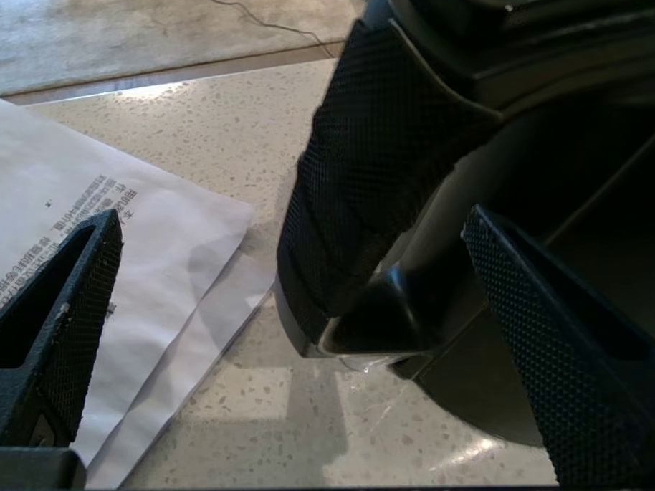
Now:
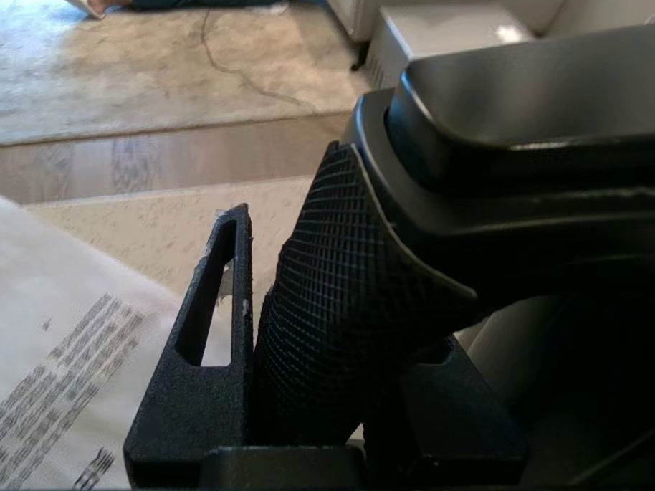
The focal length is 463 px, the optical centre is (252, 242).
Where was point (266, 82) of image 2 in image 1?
[266, 12]
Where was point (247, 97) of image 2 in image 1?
[247, 29]
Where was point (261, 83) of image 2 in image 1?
[261, 14]
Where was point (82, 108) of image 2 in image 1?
[81, 52]
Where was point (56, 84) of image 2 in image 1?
[52, 29]
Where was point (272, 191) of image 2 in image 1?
[257, 78]
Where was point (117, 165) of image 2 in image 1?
hidden
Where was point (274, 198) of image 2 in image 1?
[260, 86]
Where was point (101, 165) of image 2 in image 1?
hidden
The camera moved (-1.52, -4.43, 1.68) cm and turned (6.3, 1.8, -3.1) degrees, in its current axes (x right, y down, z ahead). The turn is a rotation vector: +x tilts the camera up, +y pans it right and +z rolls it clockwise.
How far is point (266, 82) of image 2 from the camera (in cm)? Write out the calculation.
Match in image 1: (266, 12)
Lens distortion: small
Corrected for the turn = (266, 12) rotated by (-6.3, -1.8, 3.1) degrees = (262, 73)
Parallax in y = 73 - 82 = -9 px, too small to triangulate
Estimated depth ~ 179.8 cm
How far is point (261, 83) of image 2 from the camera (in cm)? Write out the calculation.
Match in image 1: (261, 14)
Lens distortion: small
Corrected for the turn = (261, 14) rotated by (-6.3, -1.8, 3.1) degrees = (257, 75)
Parallax in y = 75 - 83 = -8 px, too small to triangulate
Estimated depth ~ 179.2 cm
